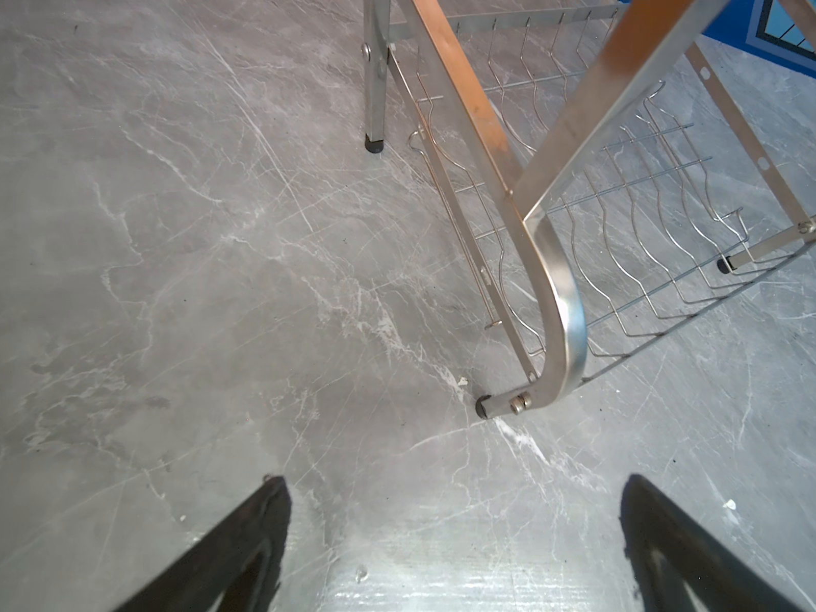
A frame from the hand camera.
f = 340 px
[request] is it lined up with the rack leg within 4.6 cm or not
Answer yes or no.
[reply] No
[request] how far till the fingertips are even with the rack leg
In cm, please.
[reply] 23.4
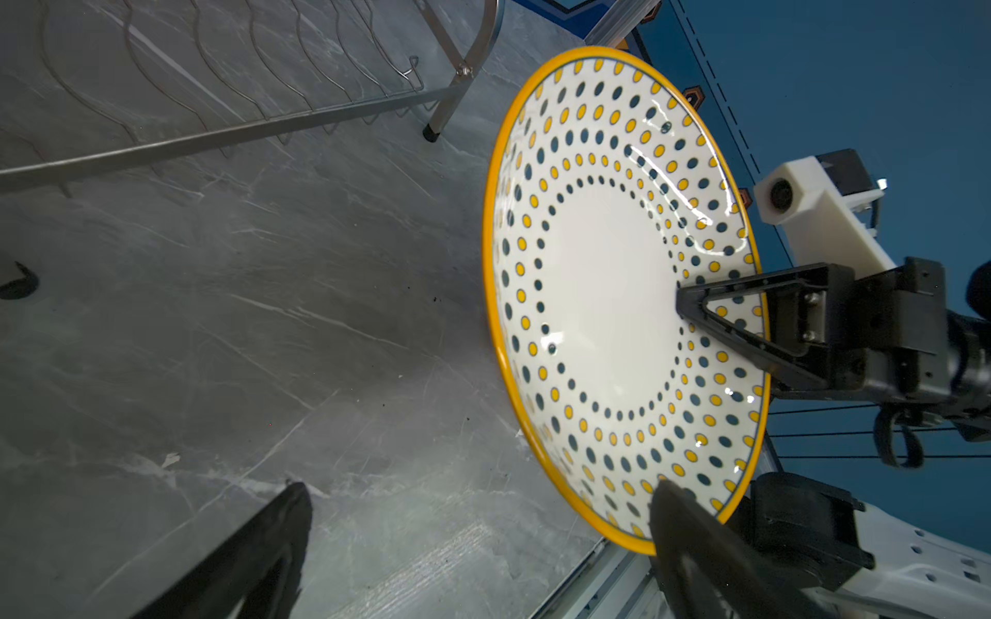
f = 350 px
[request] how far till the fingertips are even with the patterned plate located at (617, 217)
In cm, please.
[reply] 13.0
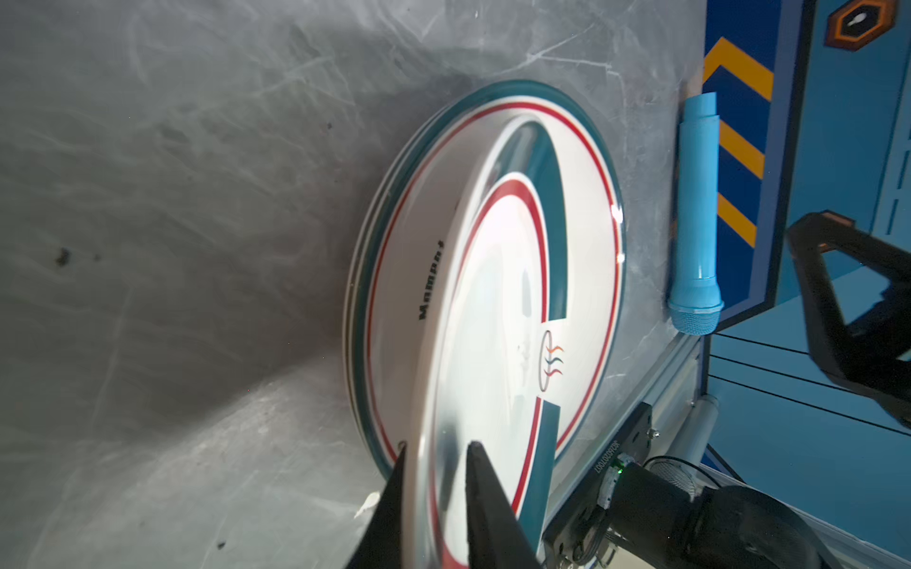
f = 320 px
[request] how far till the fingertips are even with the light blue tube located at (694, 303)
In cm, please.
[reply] 23.4
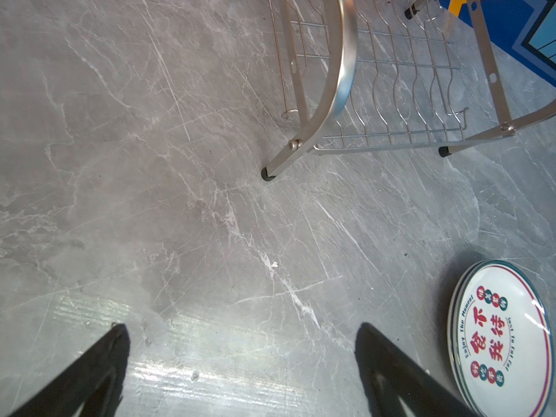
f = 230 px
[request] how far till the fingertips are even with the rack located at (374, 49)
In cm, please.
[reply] 36.0
